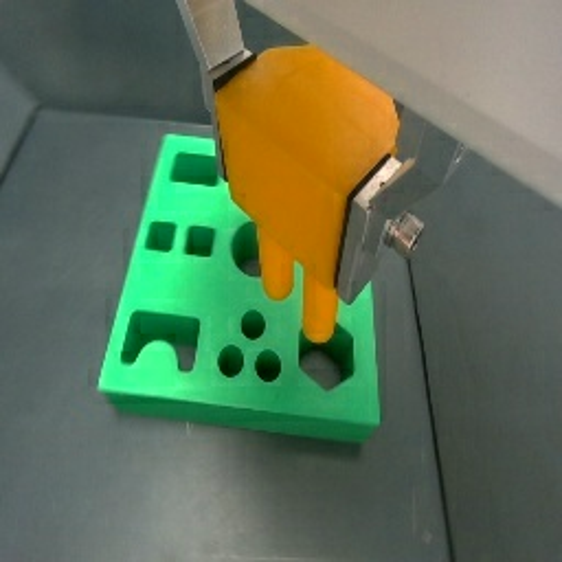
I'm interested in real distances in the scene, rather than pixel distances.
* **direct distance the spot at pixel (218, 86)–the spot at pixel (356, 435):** 24.3 cm.
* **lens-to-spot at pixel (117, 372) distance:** 27.8 cm.
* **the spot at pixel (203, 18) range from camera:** 13.6 cm.
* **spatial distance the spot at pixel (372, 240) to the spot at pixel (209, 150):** 30.3 cm.
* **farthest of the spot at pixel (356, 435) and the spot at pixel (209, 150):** The spot at pixel (209, 150).
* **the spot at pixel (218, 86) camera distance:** 14.7 cm.
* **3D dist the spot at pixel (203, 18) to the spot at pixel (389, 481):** 30.2 cm.
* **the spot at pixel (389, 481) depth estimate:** 30.5 cm.
